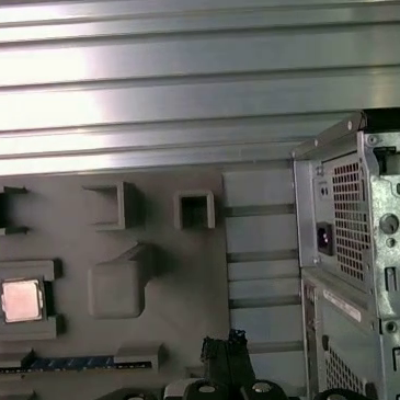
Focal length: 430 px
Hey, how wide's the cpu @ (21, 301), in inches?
Around 1.4 in, I'd say.
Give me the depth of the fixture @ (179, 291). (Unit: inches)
I'd say 14.7 in.
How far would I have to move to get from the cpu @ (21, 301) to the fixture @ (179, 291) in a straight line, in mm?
My estimate is 131 mm.
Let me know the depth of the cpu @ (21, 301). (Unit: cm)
Depth: 35.8 cm.
